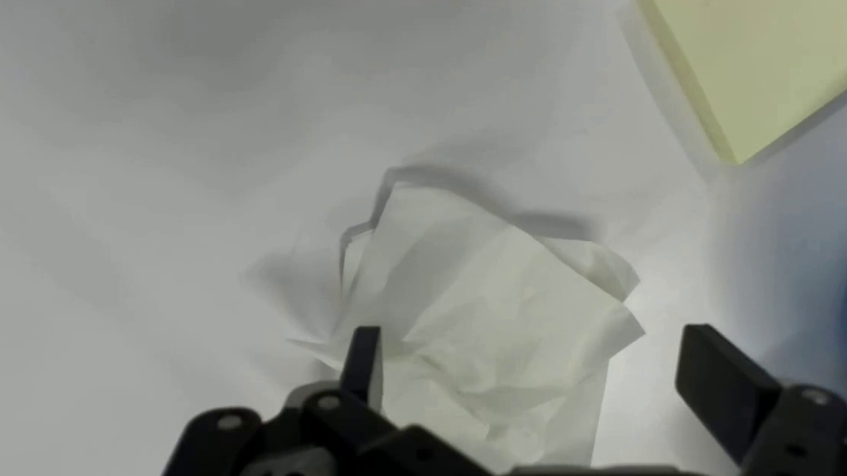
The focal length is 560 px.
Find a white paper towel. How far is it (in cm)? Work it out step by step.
Pixel: (501, 317)
Opposite edges: (342, 273), (603, 381)
Apparent span = √((603 − 342)² + (381 − 273)²) = 282 px
True span ≈ 13.5 cm
Depth = focal length × true span ÷ apparent span = 560 × 13.5 ÷ 282 = 26.8 cm
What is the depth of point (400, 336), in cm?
24.7
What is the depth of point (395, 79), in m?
0.21
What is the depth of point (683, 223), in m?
0.24
